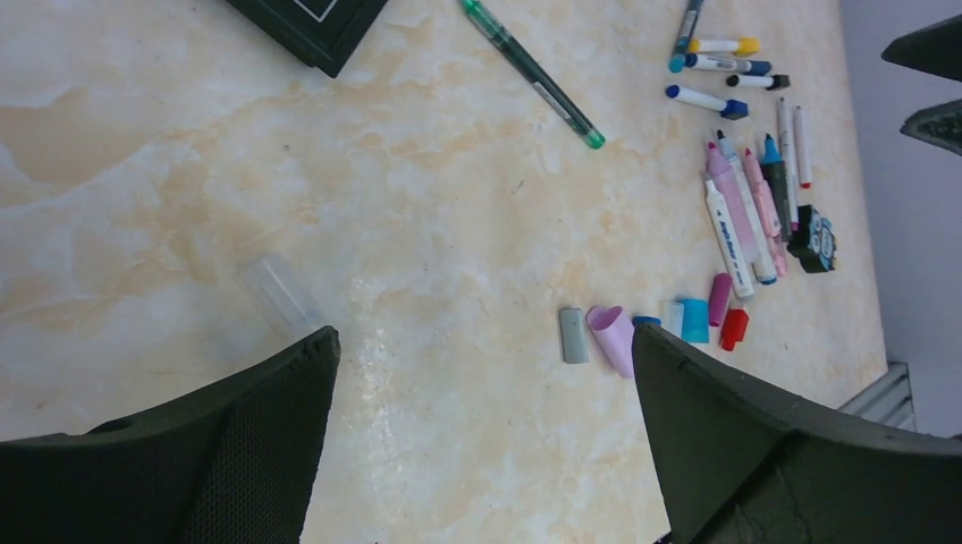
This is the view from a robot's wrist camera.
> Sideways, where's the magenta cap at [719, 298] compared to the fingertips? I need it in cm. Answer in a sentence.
To be in line with the magenta cap at [719, 298], the fingertips should slide 17.4 cm to the right.
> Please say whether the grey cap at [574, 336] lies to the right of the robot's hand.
yes
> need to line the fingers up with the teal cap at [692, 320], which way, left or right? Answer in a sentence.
Measured against the claw, the teal cap at [692, 320] lies right.
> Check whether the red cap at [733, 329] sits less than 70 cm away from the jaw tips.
yes
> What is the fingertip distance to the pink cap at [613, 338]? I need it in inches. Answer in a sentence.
The gap from the gripper tips to the pink cap at [613, 338] is around 5.9 in.
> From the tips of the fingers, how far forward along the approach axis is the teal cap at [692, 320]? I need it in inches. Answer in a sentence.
The forward distance from the fingertips along the approach axis to the teal cap at [692, 320] is 4.4 in.
